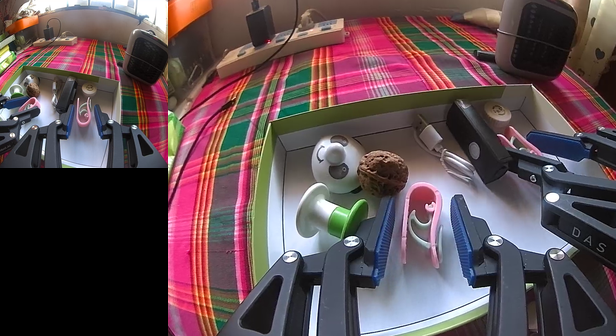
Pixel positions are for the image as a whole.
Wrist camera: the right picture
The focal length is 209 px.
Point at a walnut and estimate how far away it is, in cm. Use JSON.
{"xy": [382, 172], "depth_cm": 11.7}
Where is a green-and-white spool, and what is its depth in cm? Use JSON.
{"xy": [330, 215], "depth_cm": 9.5}
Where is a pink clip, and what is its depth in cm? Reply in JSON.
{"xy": [422, 222], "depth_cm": 11.5}
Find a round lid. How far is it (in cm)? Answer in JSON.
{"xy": [497, 113], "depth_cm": 17.1}
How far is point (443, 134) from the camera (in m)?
0.173
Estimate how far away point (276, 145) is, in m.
0.129
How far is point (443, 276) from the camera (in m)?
0.104
